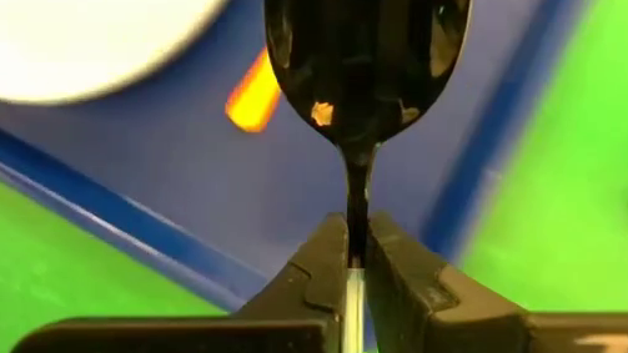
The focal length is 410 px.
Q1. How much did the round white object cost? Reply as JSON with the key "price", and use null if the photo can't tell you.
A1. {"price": null}

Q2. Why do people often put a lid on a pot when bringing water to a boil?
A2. A lid keeps heat and steam in, so the water boils sooner.

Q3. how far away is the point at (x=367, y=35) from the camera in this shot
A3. It's about 9.0 cm away.

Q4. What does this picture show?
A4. It shows a close-up of gripper jaws pinching a shiny dark item, with a blue tray, a round white object and an orange piece on a green background.

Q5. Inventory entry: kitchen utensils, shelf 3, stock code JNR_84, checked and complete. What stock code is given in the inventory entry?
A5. The stock code is JNR_84.

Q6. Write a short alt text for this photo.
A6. A robot gripper holds a glossy dark object by its narrow stem above a blue surface.

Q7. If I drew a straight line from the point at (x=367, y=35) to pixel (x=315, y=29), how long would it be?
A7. Close to 1.2 cm.

